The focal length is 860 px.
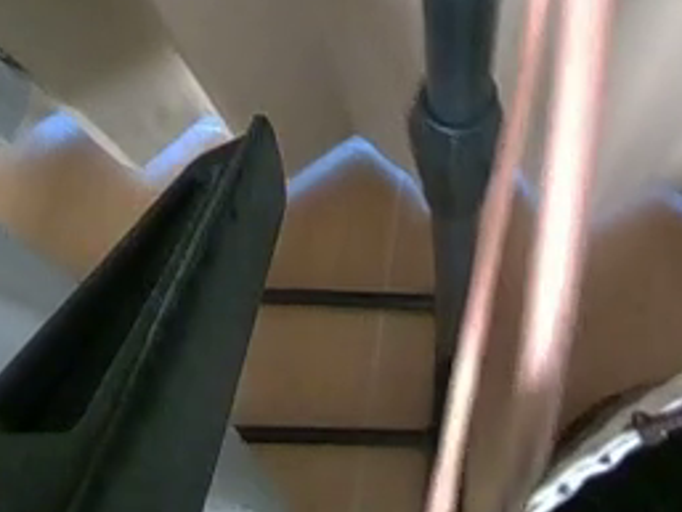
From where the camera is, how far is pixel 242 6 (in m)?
0.685

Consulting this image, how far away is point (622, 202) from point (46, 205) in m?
0.677

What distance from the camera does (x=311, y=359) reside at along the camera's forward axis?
3.473 feet

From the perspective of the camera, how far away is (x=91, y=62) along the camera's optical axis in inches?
34.78

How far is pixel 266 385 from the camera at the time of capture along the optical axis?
1060 millimetres

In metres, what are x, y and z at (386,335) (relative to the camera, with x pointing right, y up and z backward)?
(0.058, -0.096, -1.054)

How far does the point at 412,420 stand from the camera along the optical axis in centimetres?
103.1

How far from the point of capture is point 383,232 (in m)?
1.085

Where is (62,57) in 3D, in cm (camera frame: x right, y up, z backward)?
(-24.6, 18.2, -84.8)

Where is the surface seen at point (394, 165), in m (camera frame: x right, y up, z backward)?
(0.069, 0.112, -1.093)

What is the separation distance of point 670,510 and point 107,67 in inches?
29.38

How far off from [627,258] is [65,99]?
2.125ft

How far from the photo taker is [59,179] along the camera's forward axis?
3.545ft

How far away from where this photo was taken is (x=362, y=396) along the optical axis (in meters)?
1.044

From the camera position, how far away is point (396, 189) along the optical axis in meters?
1.097

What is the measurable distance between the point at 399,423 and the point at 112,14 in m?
0.535

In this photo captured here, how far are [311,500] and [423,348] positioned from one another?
21.0cm

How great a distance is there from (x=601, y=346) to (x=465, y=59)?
865 millimetres
